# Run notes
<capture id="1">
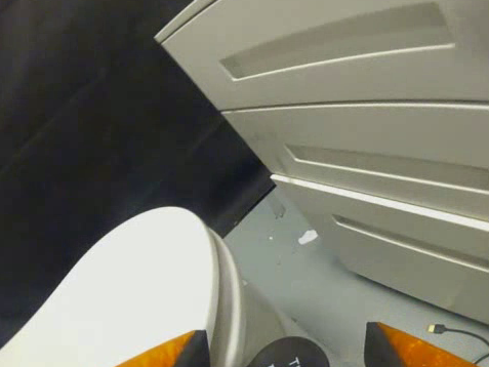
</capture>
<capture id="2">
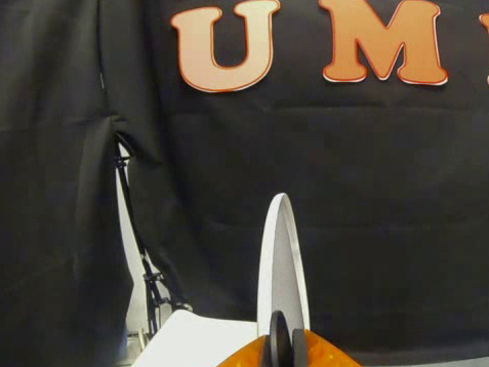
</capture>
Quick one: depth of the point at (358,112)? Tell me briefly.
The depth is 99.7 centimetres.
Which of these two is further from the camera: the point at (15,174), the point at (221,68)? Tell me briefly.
That would be the point at (221,68).
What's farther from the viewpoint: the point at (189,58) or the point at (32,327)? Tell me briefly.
The point at (189,58) is further.
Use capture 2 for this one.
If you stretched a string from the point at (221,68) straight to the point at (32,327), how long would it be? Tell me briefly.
It comes to 109.7 centimetres.
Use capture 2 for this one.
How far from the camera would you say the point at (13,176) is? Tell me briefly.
Estimated at 72.2 centimetres.
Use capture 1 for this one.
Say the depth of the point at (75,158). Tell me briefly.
Maybe 104.6 centimetres.
